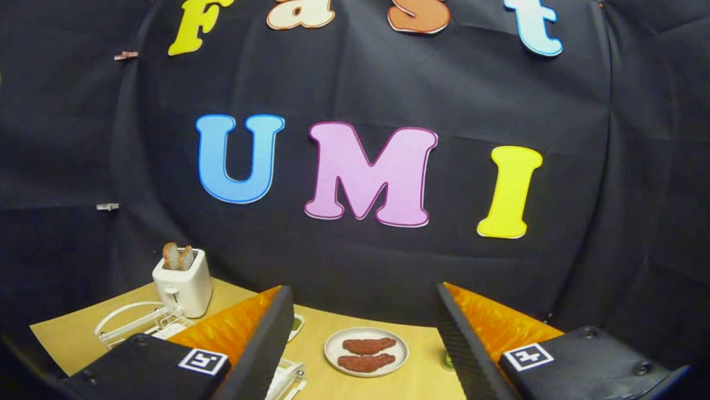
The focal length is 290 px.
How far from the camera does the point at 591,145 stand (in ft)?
2.17

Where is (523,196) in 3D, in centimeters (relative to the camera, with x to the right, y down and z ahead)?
(48.1, 0.1, 73.1)

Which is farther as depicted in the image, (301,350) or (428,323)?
(428,323)

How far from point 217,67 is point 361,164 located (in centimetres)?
62.1

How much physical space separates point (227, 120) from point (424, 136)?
1.979 feet

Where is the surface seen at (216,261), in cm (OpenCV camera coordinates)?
(-49.3, 26.1, 93.2)

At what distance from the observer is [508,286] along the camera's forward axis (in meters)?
0.79

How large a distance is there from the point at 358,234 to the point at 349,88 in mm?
469

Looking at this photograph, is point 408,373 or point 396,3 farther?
point 396,3

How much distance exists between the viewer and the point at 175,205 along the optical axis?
0.92 m

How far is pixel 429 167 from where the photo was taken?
0.76 meters

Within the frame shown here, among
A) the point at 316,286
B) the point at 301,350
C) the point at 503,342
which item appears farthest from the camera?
the point at 316,286

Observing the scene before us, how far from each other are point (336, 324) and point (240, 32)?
108.2 centimetres

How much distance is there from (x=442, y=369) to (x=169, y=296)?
2.256ft

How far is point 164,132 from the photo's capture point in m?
0.87

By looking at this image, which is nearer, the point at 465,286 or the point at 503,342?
the point at 503,342

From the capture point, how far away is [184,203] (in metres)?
0.91

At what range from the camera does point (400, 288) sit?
0.83 m

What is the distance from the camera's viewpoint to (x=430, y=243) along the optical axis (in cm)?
79.6

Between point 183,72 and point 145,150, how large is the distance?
37.7 cm

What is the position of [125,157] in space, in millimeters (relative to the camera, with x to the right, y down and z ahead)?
(-911, -159, 872)

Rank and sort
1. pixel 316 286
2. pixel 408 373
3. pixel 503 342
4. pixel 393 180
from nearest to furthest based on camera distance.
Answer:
1. pixel 503 342
2. pixel 408 373
3. pixel 393 180
4. pixel 316 286

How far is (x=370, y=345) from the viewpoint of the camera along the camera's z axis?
623 mm
